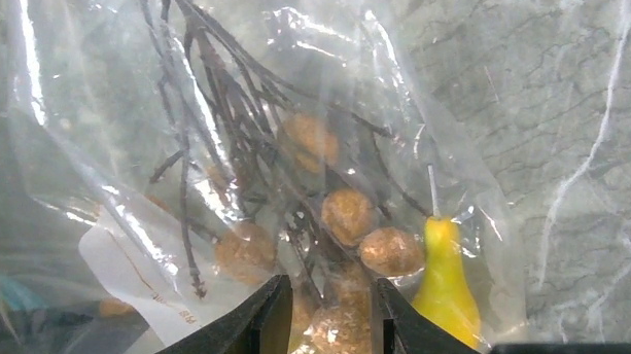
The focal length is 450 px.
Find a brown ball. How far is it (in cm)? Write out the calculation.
Position in the image: (346, 208)
Edges: (328, 195), (366, 233)
Apparent span = sqrt((366 - 328)^2 + (233 - 195)^2) = 54 px
True span ≈ 2.1 cm
Depth = focal length * true span / apparent span = 450 * 2.1 / 54 = 17.5 cm
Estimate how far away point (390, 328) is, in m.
0.100
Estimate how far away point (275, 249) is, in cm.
17.7
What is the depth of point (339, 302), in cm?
16.6
